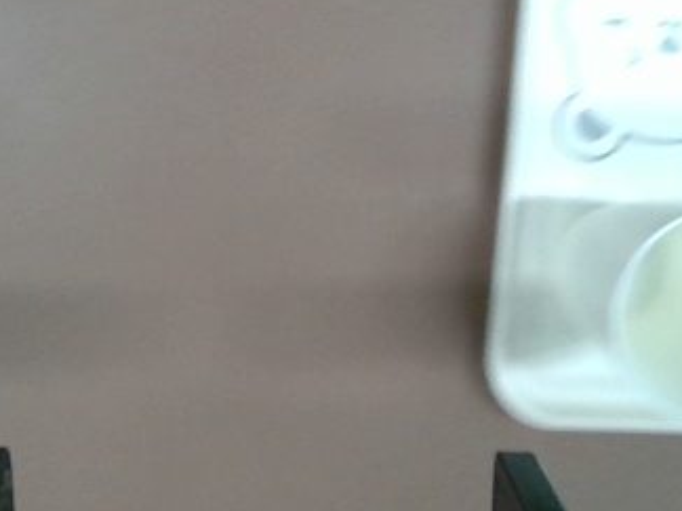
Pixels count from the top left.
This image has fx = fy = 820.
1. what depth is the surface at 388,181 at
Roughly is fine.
roughly 35 centimeters
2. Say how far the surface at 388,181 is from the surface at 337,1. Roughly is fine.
roughly 8 centimeters
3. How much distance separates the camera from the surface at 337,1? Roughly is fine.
roughly 33 centimeters
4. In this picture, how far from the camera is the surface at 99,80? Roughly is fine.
roughly 33 centimeters
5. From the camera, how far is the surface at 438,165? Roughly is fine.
roughly 35 centimeters
